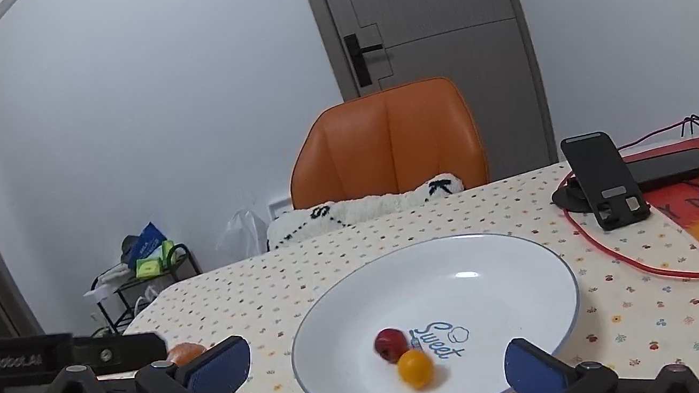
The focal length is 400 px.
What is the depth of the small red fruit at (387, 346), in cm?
30.3
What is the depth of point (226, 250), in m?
1.671
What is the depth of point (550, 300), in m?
0.260
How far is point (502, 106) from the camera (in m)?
1.683
